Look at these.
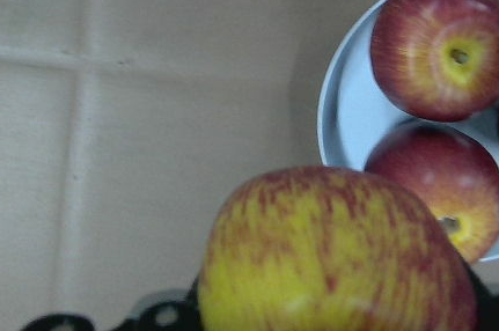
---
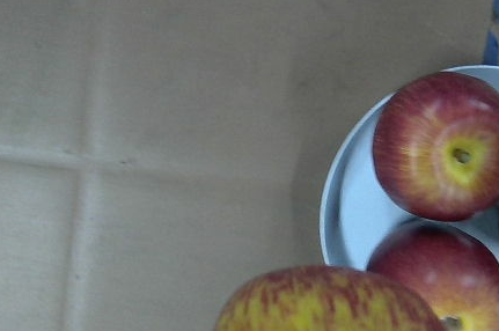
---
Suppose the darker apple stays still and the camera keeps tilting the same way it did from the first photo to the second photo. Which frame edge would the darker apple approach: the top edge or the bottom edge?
the bottom edge
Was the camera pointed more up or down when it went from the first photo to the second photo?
up
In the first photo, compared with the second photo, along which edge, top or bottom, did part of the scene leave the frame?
top
